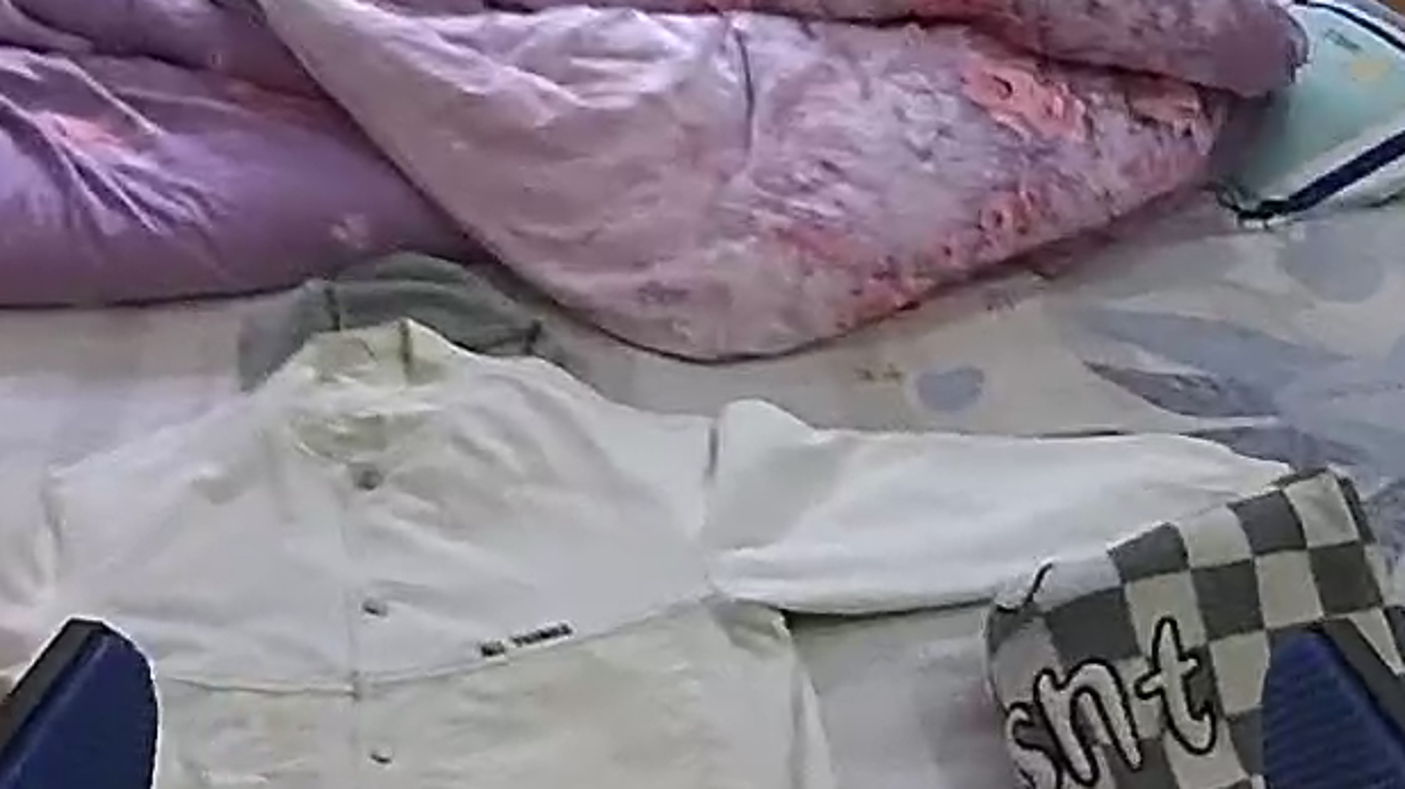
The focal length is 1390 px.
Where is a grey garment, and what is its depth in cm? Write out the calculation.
Position in the image: (407, 286)
Edge pixels: (244, 327), (521, 297)
Size in the image = sqrt((521 - 244)^2 + (327 - 297)^2) = 279 px
Physical size: about 24.6 cm
Distance = focal length * physical size / size in the image = 1390 * 24.6 / 279 = 122.6 cm
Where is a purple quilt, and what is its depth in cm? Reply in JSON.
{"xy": [735, 133], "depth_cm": 128.5}
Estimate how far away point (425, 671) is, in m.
0.864
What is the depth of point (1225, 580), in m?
0.794
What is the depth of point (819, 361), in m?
1.179
